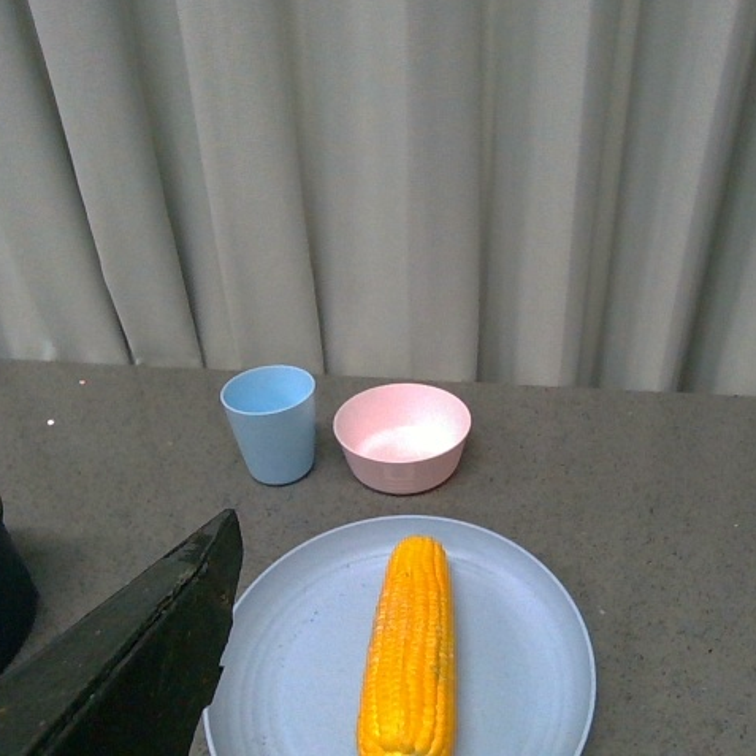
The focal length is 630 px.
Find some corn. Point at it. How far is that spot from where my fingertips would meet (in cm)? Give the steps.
Where the fingertips would meet: at (486, 525), depth ≈ 10.0 cm
Corn: at (408, 645), depth ≈ 34.9 cm
Ahead = object depth − fingertip depth = 34.9 − 10.0 = 24.9 cm
Right of the fingertips ≈ -2.4 cm
Down from the fingertips ≈ 12.3 cm
Total distance = √(ahead² + right² + down²) = √(24.9² + (-2.4)² + 12.3²) = 27.9 cm
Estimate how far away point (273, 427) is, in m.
0.51
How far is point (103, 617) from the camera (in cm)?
7.3
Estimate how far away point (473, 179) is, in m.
0.60
